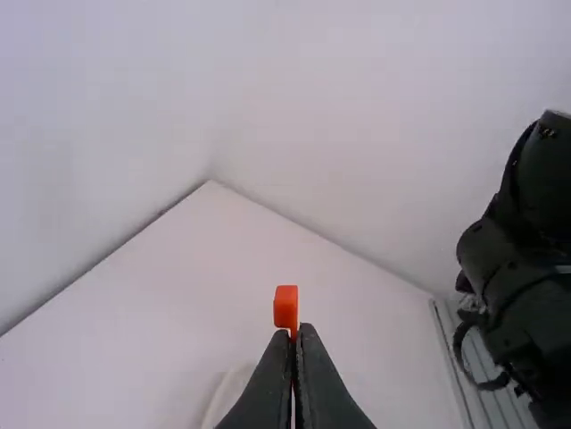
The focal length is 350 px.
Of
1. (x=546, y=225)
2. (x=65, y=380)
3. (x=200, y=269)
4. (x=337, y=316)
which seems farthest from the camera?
(x=337, y=316)

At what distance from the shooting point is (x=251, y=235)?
32.06 inches

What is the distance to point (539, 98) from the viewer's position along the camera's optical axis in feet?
2.412

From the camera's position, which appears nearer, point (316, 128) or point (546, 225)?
point (546, 225)

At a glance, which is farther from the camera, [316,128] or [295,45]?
[316,128]

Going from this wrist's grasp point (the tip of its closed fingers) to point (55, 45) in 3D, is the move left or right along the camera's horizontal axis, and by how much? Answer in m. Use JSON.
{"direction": "left", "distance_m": 0.216}

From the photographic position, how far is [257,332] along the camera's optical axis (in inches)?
22.57

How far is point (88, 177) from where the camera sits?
17.52 inches

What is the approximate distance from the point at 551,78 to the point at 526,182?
27.70 inches

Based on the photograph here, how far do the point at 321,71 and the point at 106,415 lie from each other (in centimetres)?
74.1

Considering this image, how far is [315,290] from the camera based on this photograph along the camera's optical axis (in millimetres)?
743

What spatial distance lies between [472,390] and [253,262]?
0.483m

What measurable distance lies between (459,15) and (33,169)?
0.786m

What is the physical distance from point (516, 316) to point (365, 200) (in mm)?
729

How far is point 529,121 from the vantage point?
29.65 inches

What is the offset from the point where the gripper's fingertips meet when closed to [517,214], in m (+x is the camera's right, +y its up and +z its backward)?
(0.138, 0.037, -0.119)

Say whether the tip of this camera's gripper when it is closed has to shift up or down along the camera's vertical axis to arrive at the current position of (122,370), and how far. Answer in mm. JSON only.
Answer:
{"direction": "down", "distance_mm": 152}

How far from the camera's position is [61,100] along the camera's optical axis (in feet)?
1.134

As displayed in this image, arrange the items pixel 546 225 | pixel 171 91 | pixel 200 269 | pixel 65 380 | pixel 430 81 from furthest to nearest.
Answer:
pixel 430 81, pixel 200 269, pixel 171 91, pixel 65 380, pixel 546 225

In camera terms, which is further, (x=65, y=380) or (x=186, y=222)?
(x=186, y=222)

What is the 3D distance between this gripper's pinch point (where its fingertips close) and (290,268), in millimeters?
682

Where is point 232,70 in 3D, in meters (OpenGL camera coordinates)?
(-0.131, 0.317, -0.746)

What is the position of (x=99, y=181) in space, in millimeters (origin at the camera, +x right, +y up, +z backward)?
(-265, 49, -473)

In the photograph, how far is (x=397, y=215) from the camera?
900 millimetres

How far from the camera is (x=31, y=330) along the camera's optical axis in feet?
1.358

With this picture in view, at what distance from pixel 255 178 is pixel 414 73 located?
459mm

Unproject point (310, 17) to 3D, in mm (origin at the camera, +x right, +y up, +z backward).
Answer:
(37, 437, -755)
